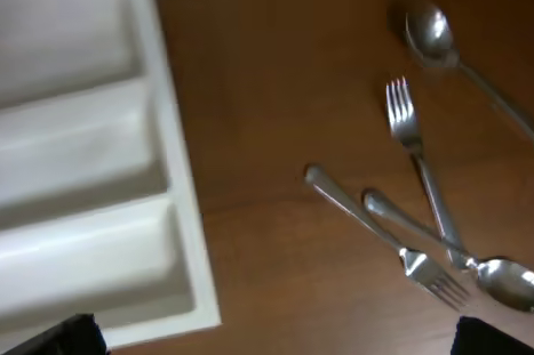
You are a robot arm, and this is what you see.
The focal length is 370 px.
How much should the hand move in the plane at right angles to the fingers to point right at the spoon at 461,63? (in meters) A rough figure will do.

0.19 metres to the right / 0.04 metres up

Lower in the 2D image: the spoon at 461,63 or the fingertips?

the fingertips

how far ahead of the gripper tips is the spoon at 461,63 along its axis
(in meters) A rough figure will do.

0.32 metres

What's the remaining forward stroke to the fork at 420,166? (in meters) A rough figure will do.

0.27 metres

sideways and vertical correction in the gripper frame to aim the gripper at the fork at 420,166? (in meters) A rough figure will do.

0.14 metres to the right / 0.05 metres down

